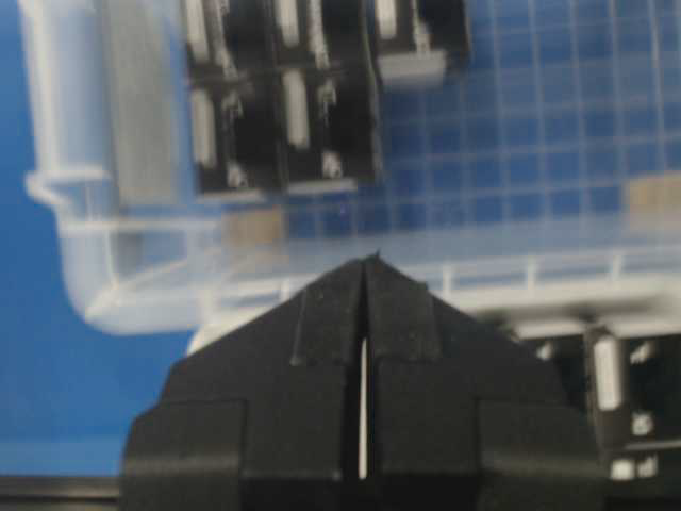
**Question:** Need depth of the spot at pixel (658, 385) from the camera.
A: 50.3 cm
B: 35.4 cm
C: 71.4 cm
**Answer:** B

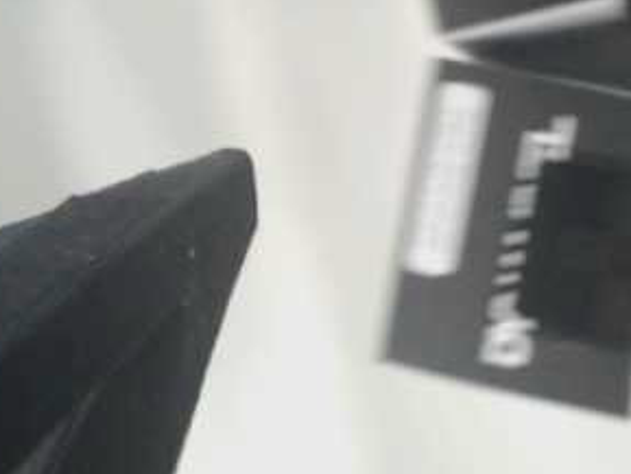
**Question:** Need depth of the spot at pixel (193, 153) from the camera.
A: 93.4 cm
B: 32.0 cm
C: 54.7 cm
D: 18.7 cm
**Answer:** B

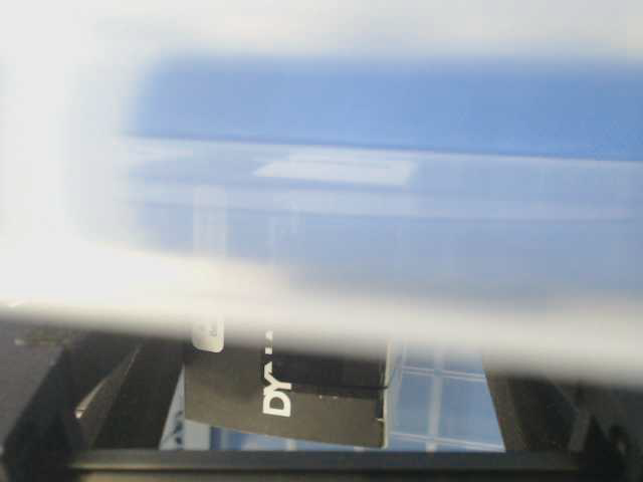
**Question:** Need depth of the spot at pixel (261, 55) from the camera.
A: 36.7 cm
B: 18.0 cm
C: 74.8 cm
**Answer:** B

